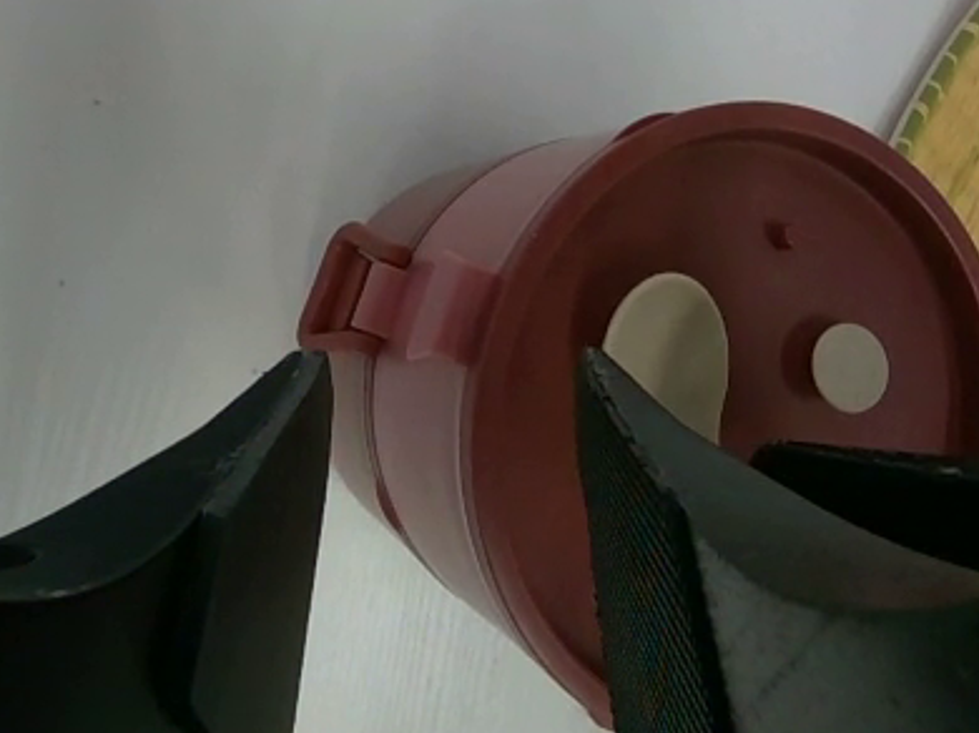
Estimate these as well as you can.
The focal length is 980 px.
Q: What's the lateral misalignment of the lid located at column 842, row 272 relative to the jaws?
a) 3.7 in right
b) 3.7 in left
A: a
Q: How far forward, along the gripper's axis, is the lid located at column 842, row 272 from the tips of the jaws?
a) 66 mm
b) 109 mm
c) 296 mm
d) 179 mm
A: a
